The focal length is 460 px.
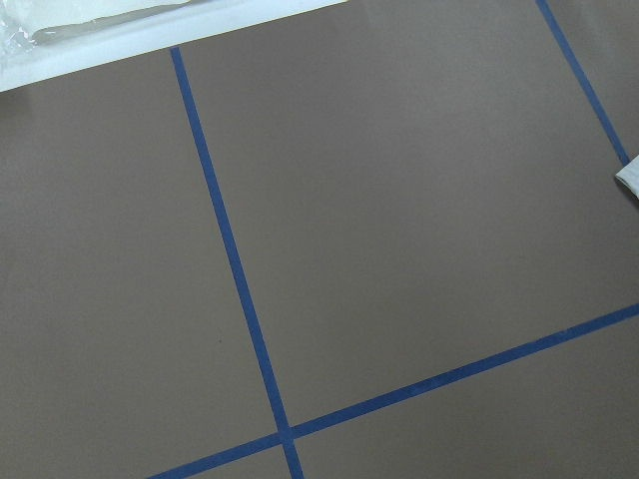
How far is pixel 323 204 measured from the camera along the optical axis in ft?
1.479

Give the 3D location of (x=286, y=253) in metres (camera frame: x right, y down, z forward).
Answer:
(-0.032, 0.011, 0.438)

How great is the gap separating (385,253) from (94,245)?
0.897 feet

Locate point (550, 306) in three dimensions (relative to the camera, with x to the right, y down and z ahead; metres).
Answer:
(0.215, 0.060, 0.433)

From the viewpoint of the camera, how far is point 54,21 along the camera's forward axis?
564 millimetres

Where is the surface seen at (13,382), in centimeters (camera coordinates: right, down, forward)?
(-26.7, 12.2, 40.2)

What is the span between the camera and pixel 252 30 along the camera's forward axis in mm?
495

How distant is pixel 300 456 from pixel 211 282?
171mm

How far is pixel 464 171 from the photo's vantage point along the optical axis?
1.521 feet

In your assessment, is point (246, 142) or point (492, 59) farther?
point (492, 59)

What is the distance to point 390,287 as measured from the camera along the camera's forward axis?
43.3cm

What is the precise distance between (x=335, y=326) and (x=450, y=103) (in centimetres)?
25.9

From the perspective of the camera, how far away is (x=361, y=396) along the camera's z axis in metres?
0.409

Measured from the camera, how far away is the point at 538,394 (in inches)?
16.29

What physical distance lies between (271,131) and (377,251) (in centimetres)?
16.2

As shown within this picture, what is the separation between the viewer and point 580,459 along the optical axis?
40.1 centimetres

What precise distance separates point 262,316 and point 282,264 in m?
0.051

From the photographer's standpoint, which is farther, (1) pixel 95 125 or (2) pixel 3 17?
(2) pixel 3 17

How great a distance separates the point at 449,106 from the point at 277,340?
29.4 centimetres

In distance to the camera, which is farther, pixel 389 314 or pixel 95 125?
pixel 95 125

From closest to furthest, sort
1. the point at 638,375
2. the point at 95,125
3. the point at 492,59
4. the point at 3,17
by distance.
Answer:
the point at 638,375, the point at 95,125, the point at 492,59, the point at 3,17

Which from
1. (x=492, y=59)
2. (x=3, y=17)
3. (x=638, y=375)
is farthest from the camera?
(x=3, y=17)

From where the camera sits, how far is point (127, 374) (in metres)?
0.407
